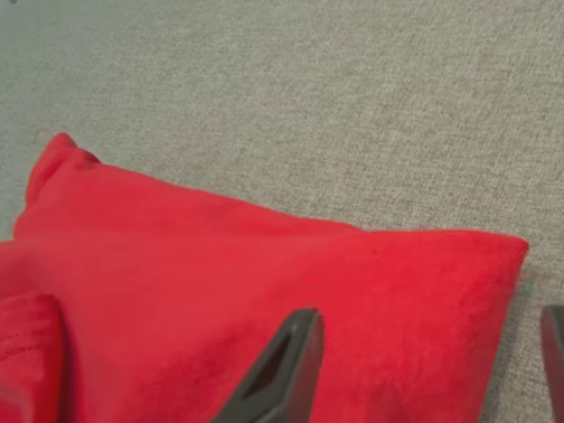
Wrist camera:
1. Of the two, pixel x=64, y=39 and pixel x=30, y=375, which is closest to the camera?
pixel x=30, y=375
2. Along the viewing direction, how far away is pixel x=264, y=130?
approximately 24.6 centimetres
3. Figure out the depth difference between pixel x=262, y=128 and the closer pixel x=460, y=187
approximately 7.0 centimetres
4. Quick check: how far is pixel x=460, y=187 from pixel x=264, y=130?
approximately 9.7 centimetres
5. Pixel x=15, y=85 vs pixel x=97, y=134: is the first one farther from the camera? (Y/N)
Y
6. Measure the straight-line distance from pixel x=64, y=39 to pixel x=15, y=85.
approximately 4.3 centimetres
